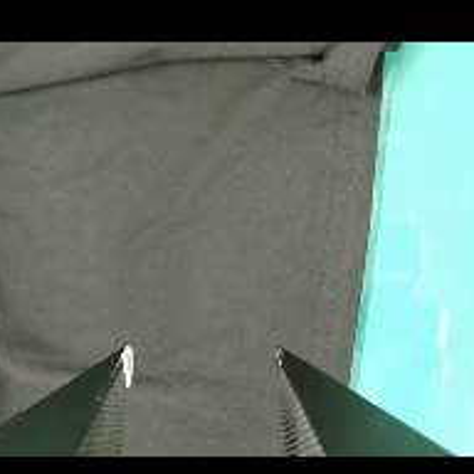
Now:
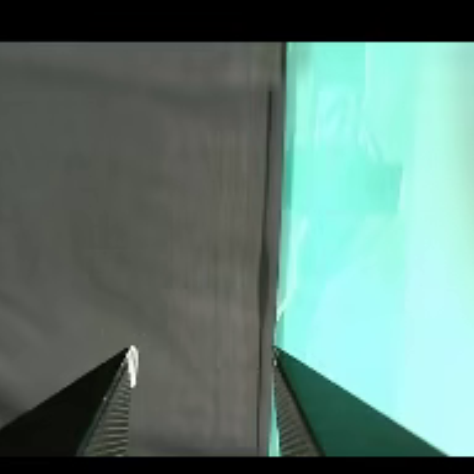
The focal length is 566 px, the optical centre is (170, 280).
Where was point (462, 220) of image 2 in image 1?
out of view
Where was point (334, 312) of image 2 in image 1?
out of view
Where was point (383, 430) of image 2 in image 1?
on the gripper
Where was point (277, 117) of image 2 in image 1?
out of view
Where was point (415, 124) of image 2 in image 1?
out of view
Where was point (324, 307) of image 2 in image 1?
out of view
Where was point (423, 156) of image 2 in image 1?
out of view
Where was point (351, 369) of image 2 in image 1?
out of view
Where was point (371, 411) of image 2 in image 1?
on the gripper
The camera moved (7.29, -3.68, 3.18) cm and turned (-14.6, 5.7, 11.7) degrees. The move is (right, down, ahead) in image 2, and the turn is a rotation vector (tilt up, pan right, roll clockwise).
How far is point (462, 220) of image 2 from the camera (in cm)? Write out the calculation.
Match in image 1: out of view, so can't triangulate
Estimated depth: about 25.0 cm
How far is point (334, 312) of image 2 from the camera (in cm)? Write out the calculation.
Match in image 1: out of view, so can't triangulate
Estimated depth: about 27.6 cm
